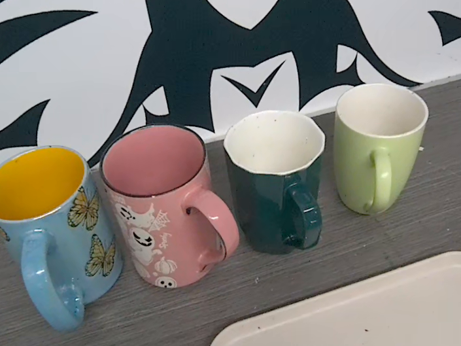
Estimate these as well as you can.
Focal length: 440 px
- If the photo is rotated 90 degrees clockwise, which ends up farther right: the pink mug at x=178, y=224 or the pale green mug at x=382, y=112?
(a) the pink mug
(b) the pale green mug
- b
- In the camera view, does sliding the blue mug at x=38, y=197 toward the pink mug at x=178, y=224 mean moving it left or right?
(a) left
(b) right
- b
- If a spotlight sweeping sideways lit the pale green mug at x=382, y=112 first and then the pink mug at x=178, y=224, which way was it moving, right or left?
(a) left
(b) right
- a
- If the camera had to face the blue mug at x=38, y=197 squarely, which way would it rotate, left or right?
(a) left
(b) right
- a
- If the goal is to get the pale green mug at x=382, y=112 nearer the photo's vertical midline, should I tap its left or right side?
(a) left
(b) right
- b
